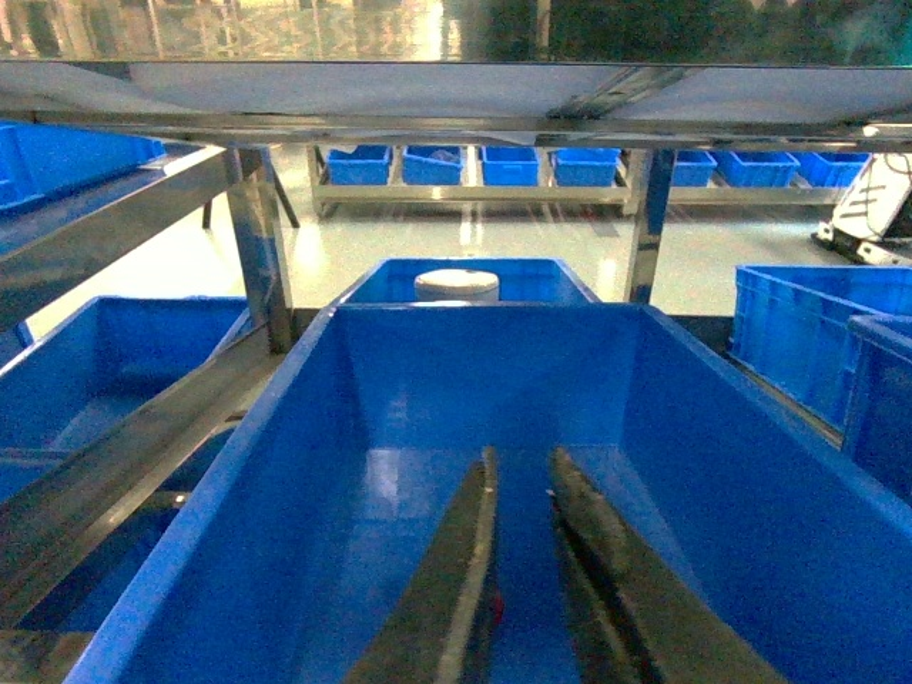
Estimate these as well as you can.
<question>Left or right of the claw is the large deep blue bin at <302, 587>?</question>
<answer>I'd say left.</answer>
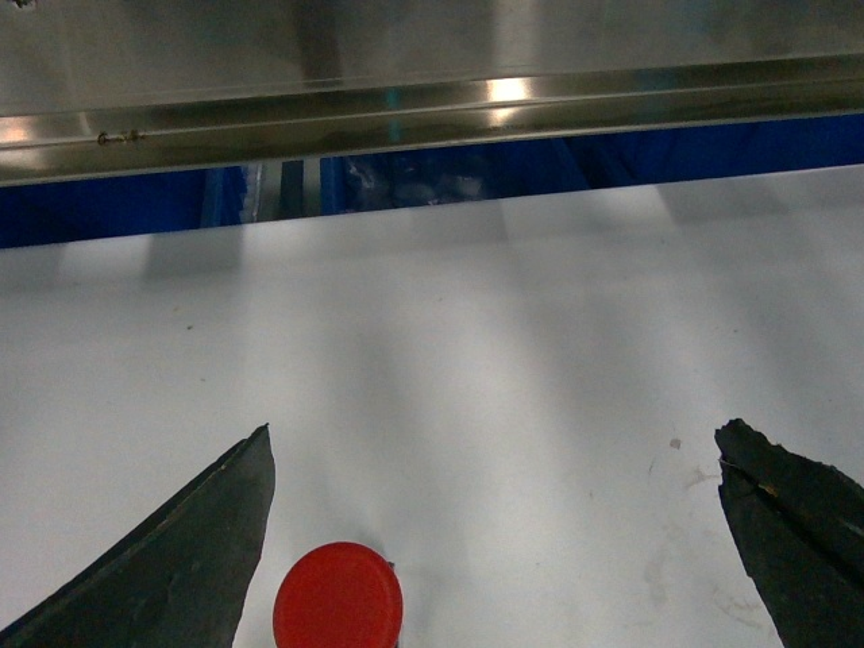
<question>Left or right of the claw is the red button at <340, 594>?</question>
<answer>I'd say left.</answer>
